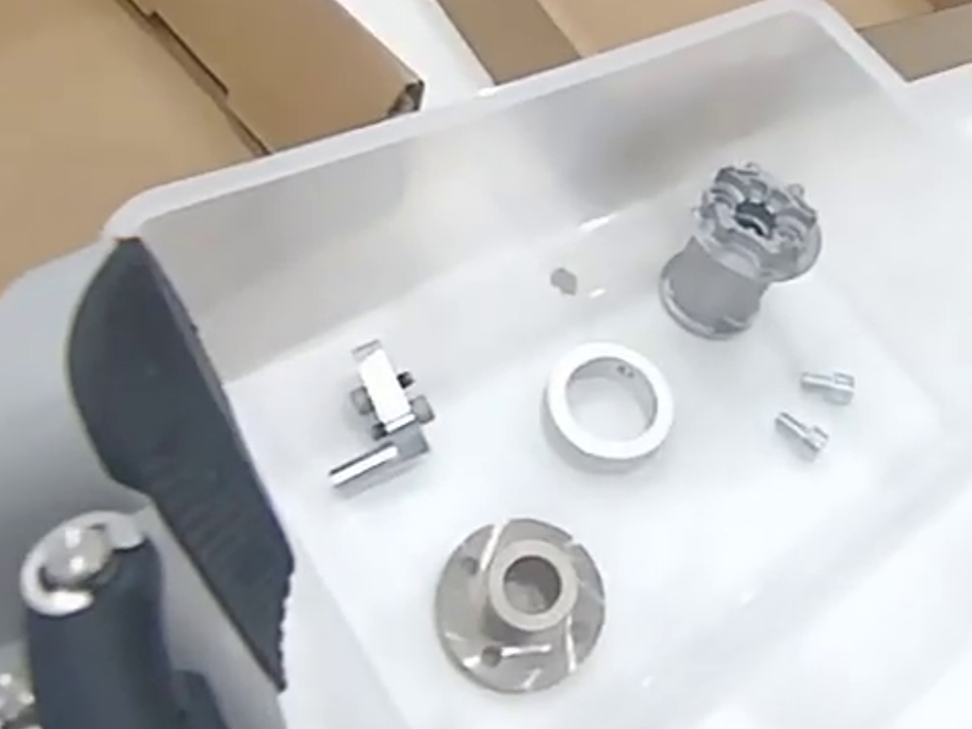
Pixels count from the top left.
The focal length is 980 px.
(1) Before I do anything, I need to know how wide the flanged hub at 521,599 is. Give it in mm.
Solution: 55 mm.
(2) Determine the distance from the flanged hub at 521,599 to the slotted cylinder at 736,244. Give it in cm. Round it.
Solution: 16 cm.
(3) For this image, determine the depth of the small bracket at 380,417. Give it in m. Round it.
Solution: 0.34 m.
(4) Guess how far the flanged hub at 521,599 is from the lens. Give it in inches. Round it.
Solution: 13 in.
